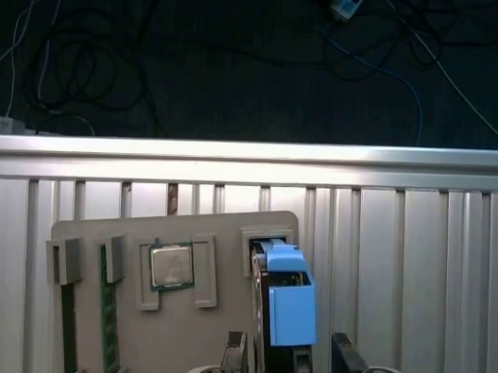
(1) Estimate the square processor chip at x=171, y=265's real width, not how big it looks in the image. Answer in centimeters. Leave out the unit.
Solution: 3.2
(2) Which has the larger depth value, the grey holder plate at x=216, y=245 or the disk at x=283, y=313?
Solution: grey holder plate
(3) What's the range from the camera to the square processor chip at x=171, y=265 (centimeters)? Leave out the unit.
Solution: 30.5
